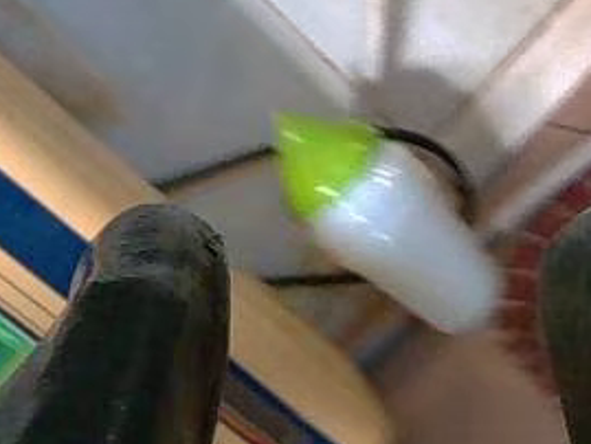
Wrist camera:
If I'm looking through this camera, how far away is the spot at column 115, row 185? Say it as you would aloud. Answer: Thirty centimetres.
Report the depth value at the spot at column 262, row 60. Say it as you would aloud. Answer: Forty-four centimetres.
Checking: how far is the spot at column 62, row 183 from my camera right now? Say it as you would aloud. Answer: Twenty-seven centimetres.
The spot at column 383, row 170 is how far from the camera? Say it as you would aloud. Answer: Thirty-four centimetres.
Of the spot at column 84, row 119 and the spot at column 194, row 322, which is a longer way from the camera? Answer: The spot at column 84, row 119.
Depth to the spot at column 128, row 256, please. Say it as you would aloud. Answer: Nine centimetres.
